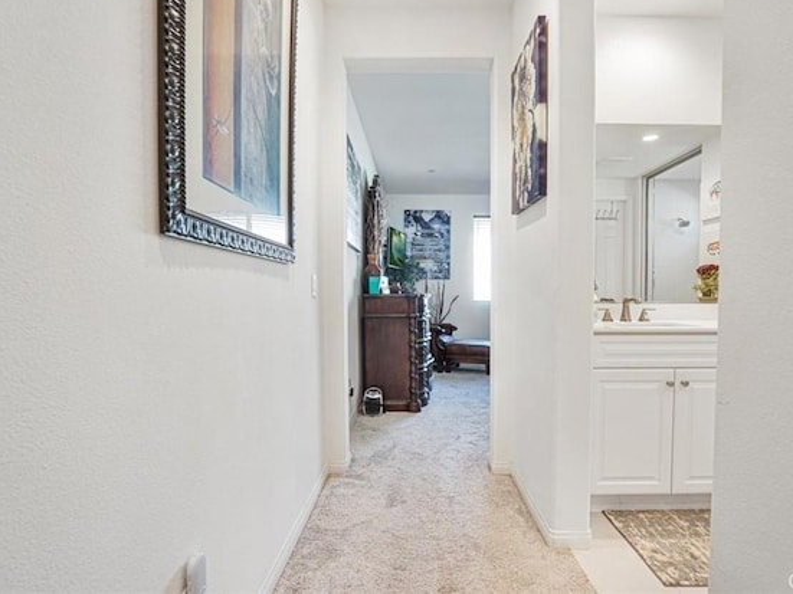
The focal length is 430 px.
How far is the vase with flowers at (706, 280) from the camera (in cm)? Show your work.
Endpoints: (707, 263), (705, 302)
True size ≈ 23.5 cm
Size in the image = sqrt((707 - 705)^2 + (302 - 263)^2) = 39 px
Distance from the camera = focal length * true size / size in the image = 430 * 23.5 / 39 = 259.1 cm
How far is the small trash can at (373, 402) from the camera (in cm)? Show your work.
Endpoints: (372, 386), (372, 415)
True size ≈ 24.9 cm
Size in the image = 415 - 386 = 29 px
Distance from the camera = focal length * true size / size in the image = 430 * 24.9 / 29 = 369.2 cm
